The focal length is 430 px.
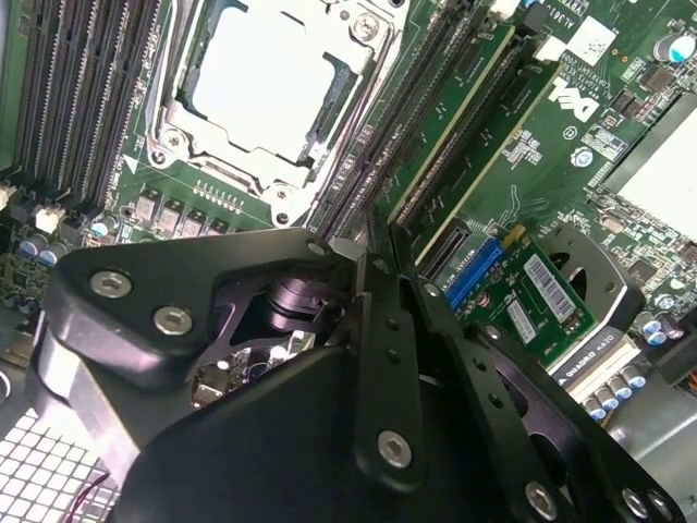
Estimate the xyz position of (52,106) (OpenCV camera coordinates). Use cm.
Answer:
(-11.4, -5.9, 16.6)

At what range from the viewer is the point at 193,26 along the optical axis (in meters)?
0.148

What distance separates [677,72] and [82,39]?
215mm

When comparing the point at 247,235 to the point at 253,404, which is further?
the point at 247,235

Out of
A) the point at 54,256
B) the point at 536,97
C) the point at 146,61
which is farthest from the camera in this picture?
the point at 54,256

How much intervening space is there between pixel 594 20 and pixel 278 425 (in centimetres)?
16.4

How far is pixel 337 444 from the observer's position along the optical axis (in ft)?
0.221

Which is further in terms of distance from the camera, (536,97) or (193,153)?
(193,153)

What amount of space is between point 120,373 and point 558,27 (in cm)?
16.7

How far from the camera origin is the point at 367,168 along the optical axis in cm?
17.4

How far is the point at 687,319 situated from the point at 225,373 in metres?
0.231

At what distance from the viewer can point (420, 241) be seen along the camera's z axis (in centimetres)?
16.8

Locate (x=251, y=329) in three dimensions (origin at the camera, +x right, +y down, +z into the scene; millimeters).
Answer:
(-24, 18, 106)

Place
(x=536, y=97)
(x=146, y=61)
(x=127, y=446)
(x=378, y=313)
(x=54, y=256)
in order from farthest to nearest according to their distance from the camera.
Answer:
(x=54, y=256) → (x=146, y=61) → (x=536, y=97) → (x=378, y=313) → (x=127, y=446)

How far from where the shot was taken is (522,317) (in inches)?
5.97

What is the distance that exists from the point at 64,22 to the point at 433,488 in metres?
0.185

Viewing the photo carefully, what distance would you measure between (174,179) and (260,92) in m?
0.055

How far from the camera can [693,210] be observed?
169 millimetres

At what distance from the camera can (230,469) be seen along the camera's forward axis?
0.058m

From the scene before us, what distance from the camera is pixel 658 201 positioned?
0.551 feet

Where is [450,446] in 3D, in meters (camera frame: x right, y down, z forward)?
(0.019, 0.034, 0.078)

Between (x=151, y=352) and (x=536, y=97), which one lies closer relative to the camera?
(x=151, y=352)

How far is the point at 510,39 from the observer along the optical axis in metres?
0.139
